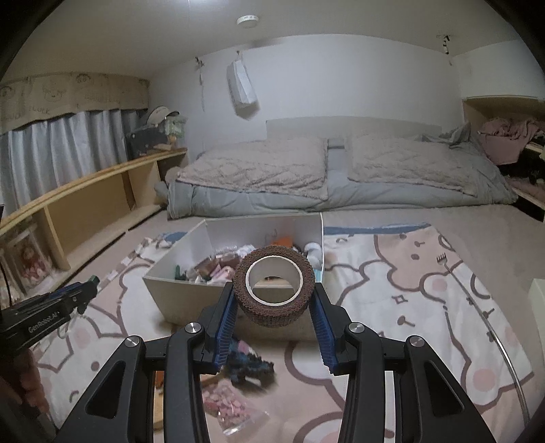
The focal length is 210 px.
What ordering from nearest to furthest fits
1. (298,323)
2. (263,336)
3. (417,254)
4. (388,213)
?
(298,323) → (263,336) → (417,254) → (388,213)

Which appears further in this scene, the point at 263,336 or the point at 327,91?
the point at 327,91

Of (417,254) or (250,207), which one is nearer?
(417,254)

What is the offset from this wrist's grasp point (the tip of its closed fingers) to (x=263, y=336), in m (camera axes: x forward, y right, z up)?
(0.172, -0.018, -0.122)

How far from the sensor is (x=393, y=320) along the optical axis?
288 millimetres

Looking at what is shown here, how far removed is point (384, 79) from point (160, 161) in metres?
1.532

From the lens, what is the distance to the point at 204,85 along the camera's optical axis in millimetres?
1028

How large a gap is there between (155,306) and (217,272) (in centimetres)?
16.5

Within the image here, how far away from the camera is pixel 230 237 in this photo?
0.534 metres

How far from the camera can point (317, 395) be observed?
20.2 centimetres

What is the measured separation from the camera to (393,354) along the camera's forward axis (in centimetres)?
6.1

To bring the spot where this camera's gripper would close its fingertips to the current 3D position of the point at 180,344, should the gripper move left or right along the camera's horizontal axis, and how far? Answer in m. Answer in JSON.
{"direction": "left", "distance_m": 0.035}

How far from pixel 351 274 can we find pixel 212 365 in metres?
0.407

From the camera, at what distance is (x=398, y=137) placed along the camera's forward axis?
0.899 metres

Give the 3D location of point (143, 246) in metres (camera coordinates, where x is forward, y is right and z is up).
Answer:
(0.591, -0.428, -0.041)

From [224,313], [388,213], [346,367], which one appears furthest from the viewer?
[388,213]

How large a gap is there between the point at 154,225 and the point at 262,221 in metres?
0.610

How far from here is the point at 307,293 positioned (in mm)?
106

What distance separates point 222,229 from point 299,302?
1.484 ft

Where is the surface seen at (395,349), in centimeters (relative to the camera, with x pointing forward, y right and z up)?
(6.3, 4.8, -4.5)

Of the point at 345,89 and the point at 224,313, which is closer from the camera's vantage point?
the point at 224,313

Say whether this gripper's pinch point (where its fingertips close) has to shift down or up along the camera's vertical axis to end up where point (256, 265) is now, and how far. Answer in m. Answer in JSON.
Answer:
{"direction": "up", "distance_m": 0.018}

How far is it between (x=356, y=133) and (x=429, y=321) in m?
1.002

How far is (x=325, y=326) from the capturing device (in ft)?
0.259

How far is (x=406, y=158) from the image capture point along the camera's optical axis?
0.766 meters

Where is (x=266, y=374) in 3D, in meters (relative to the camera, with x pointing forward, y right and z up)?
(0.242, -0.010, -0.191)

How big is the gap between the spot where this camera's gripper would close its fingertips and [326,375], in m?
0.193
